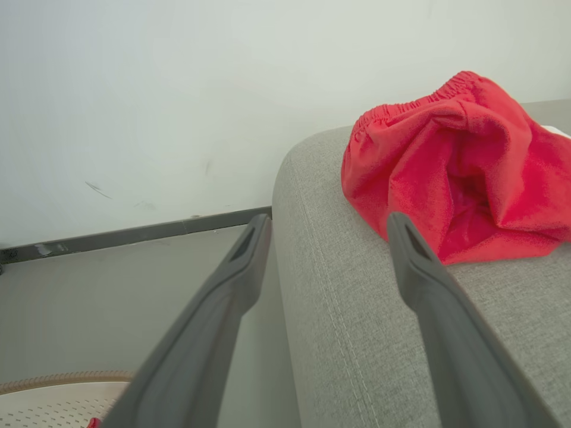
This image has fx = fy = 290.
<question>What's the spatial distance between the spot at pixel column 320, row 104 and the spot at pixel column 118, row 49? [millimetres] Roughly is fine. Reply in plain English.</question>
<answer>In the real scene, the spot at pixel column 320, row 104 and the spot at pixel column 118, row 49 are separated by 421mm, point to point.</answer>
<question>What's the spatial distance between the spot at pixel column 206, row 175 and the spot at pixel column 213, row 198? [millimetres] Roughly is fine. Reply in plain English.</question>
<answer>In the real scene, the spot at pixel column 206, row 175 and the spot at pixel column 213, row 198 are separated by 70mm, point to point.</answer>
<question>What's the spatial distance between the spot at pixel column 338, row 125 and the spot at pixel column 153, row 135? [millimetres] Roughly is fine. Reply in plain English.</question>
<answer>In the real scene, the spot at pixel column 338, row 125 and the spot at pixel column 153, row 135 are separated by 436mm, point to point.</answer>
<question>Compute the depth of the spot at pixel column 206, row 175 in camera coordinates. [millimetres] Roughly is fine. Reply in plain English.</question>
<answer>In this image, the depth of the spot at pixel column 206, row 175 is roughly 788mm.</answer>
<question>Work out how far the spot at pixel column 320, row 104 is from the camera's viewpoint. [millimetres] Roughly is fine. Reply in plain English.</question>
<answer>From the lens, the spot at pixel column 320, row 104 is about 710mm away.</answer>
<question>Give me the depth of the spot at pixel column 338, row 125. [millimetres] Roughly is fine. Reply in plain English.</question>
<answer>The camera depth at the spot at pixel column 338, row 125 is 742mm.</answer>
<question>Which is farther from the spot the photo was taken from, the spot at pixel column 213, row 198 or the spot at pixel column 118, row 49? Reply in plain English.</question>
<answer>Checking the spot at pixel column 213, row 198 against the spot at pixel column 118, row 49, the farther from the camera turns out to be the spot at pixel column 213, row 198.</answer>
